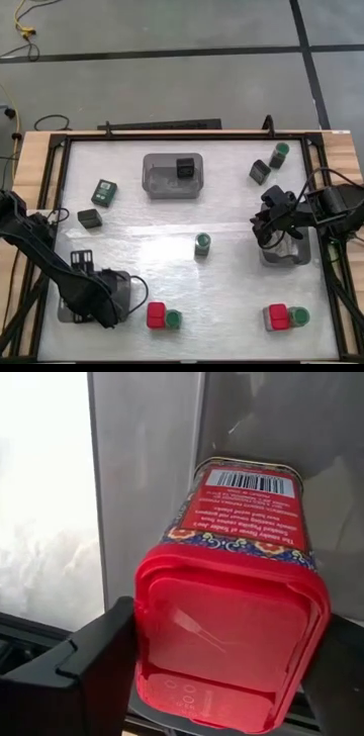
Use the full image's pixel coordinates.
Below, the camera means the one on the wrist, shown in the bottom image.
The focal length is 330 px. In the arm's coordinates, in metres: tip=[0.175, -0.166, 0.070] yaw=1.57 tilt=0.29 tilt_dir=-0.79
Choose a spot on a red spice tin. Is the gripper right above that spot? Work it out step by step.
Red spice tin: at (234, 636)
Where the gripper would land: (210, 615)
Offset right in the image: about 0.008 m
Offset up in the image: about 0.016 m (as if seen from straight overhead; perspective puts the point's pixel below the landing spot)
Image right, in the arm's axes = (cos(yaw), sin(yaw)) = (cos(1.57), sin(1.57)) = (0.001, 1.000)
Image up, in the arm's axes = (-sin(yaw), cos(yaw)) = (-1.000, 0.001)
Move = offset right * image right + offset up * image up = 0.008 * (0.001, 1.000) + 0.016 * (-1.000, 0.001) = (-0.016, 0.008) m
Target = tip + move = (0.175, -0.166) + (-0.016, 0.008) = (0.159, -0.158) m
Distance to move = sqrt((-0.016)^2 + 0.008^2) = 0.018 m
Lined up (within 0.02 m)? 0.018 < 0.02, so yes
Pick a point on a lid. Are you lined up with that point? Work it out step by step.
Lid: at (146, 640)
Where the gripper would land: (210, 615)
Offset right in the image: about -0.014 m
Offset up in the image: about 0.010 m (as if seen from straight overhead; perspective puts the point's pixel below the landing spot)
Image right, in the arm's axes = (cos(yaw), sin(yaw)) = (cos(1.57), sin(1.57)) = (0.001, 1.000)
Image up, in the arm's axes = (-sin(yaw), cos(yaw)) = (-1.000, 0.001)
Move = offset right * image right + offset up * image up = -0.014 * (0.001, 1.000) + 0.010 * (-1.000, 0.001) = (-0.010, -0.014) m
Target = tip + move = (0.175, -0.166) + (-0.010, -0.014) = (0.165, -0.180) m
Distance to move = sqrt((-0.010)^2 + (-0.014)^2) = 0.017 m
Lined up (within 0.02 m)? 0.017 < 0.02, so yes
